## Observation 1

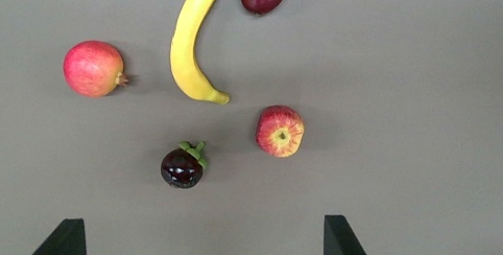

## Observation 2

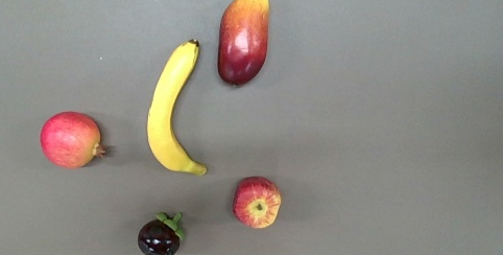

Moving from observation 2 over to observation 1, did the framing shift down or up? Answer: down
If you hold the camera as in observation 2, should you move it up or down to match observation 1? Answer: down
